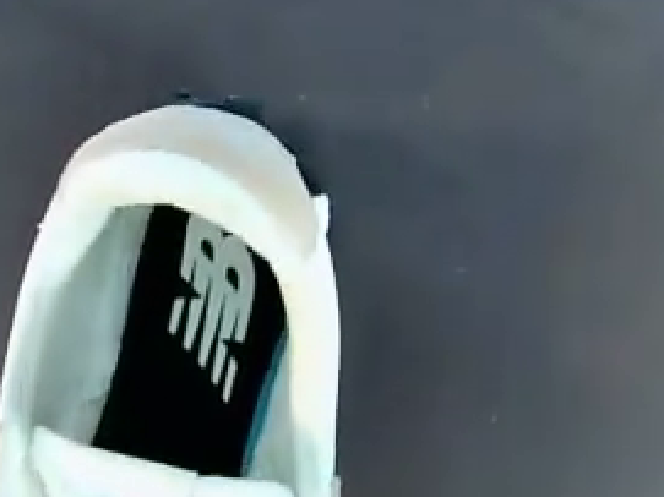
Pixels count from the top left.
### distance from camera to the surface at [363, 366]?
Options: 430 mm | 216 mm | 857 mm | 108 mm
216 mm

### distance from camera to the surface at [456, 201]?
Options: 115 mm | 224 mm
224 mm

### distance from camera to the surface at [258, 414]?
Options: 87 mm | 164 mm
164 mm

